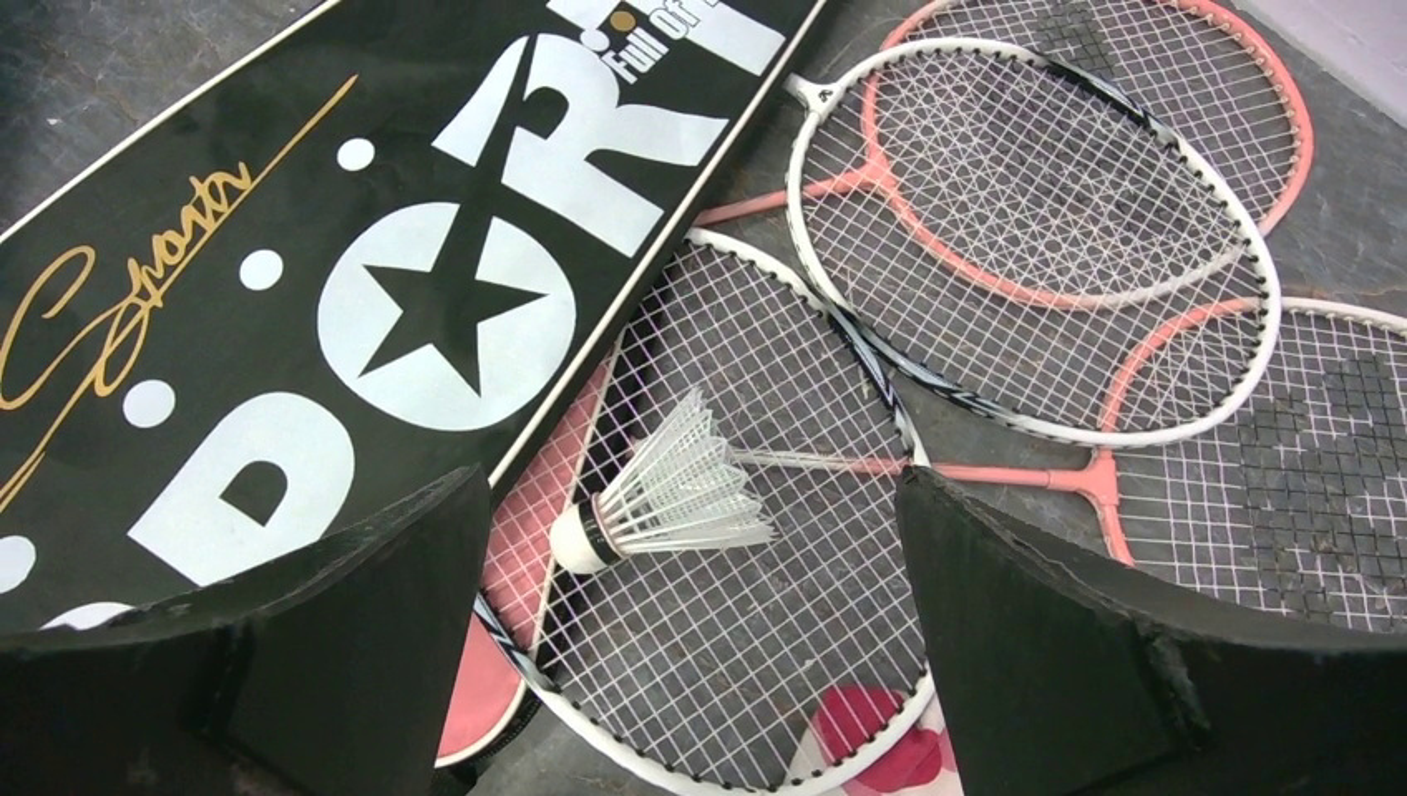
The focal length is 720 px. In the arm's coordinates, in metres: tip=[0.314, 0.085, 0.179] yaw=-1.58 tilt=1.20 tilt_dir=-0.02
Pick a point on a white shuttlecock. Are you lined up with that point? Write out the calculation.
White shuttlecock: pixel (676, 504)
Going straight down, the gripper lands at: (680, 541)
Error right in the picture: about -0.002 m
Error up in the picture: about 0.012 m
Picture right, in the arm's axes = (cos(yaw), sin(yaw)) = (cos(-1.58), sin(-1.58)) = (-0.009, -1.000)
Picture up, in the arm's axes = (-sin(yaw), cos(yaw)) = (1.000, -0.009)
Move = error right * picture right + error up * picture up = -0.002 * (-0.009, -1.000) + 0.012 * (1.000, -0.009) = (0.012, 0.002) m
Target = tip + move = (0.314, 0.085) + (0.012, 0.002) = (0.326, 0.087) m
Distance to move = sqrt(0.012^2 + 0.002^2) = 0.012 m
Lined up (within 0.02 m)? 0.012 < 0.02, so yes
